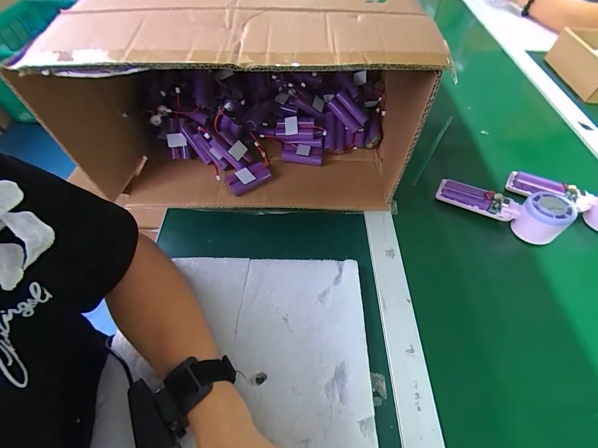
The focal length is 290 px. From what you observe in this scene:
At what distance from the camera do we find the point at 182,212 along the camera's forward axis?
431 millimetres

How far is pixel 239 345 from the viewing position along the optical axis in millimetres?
316

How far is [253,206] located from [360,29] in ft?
0.85

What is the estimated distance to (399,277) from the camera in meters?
0.38

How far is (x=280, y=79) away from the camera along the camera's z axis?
47.3 centimetres

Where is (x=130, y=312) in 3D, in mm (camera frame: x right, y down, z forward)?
(-164, 86, 278)

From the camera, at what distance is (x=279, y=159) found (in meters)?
0.49

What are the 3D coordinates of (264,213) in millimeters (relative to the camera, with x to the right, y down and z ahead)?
(-52, -16, 429)

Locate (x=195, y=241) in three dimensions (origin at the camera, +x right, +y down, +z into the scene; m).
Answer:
(-0.145, 0.025, 0.399)

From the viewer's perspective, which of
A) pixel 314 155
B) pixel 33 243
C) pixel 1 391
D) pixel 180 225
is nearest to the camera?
pixel 33 243

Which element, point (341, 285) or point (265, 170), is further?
point (265, 170)

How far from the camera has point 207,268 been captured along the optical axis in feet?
1.21

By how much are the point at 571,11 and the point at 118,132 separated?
1177 mm

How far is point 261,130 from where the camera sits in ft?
1.58

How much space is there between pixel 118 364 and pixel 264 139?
0.37 m

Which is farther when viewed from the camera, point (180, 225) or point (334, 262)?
point (180, 225)

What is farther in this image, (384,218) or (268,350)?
(384,218)

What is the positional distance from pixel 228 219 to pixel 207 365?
0.21 m

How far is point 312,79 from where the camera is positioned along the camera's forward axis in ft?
1.61

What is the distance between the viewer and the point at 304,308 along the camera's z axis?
338mm

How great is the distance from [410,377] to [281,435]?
147 millimetres

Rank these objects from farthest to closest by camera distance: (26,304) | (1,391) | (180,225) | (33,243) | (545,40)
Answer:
(545,40) → (180,225) → (1,391) → (26,304) → (33,243)

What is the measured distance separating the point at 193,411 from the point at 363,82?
51.1 centimetres
